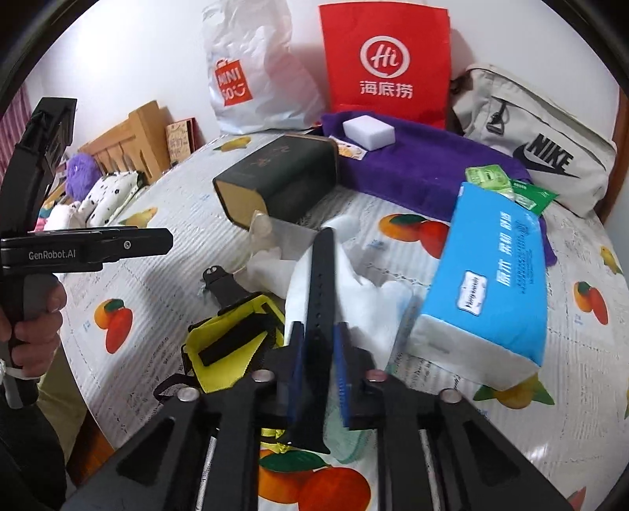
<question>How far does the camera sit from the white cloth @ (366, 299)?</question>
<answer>Looking through the camera, the white cloth @ (366, 299) is about 130 mm away.</answer>
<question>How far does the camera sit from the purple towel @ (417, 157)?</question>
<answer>Looking through the camera, the purple towel @ (417, 157) is about 323 mm away.</answer>
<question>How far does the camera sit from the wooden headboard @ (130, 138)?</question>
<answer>Looking through the camera, the wooden headboard @ (130, 138) is about 701 mm away.</answer>
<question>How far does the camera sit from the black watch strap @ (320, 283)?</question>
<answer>Looking through the camera, the black watch strap @ (320, 283) is about 141 mm away.</answer>
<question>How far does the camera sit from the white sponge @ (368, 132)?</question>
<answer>Looking through the camera, the white sponge @ (368, 132) is about 321 mm away.</answer>
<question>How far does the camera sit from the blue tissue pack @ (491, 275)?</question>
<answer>Looking through the camera, the blue tissue pack @ (491, 275) is about 119 mm away.</answer>
